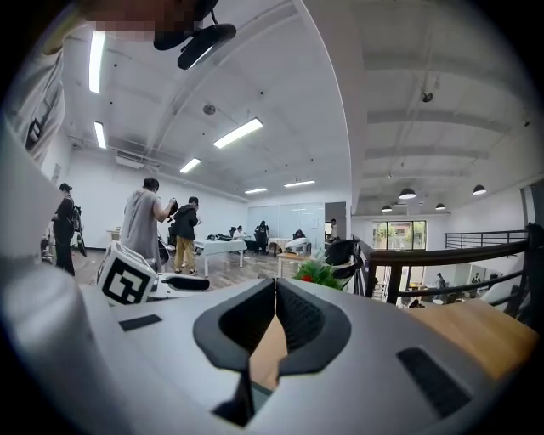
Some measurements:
farther from camera (point [339, 160] vs point [271, 258]) ... point [271, 258]
front-most of point [223, 240], point [286, 251] ... point [286, 251]
point [310, 154] distance from lens ... 4.0 meters
point [254, 183] camera distance ... 6.8 meters
point [359, 212] depth ... 6.0 meters
line length point [310, 154] to point [223, 240] ... 3.8 meters
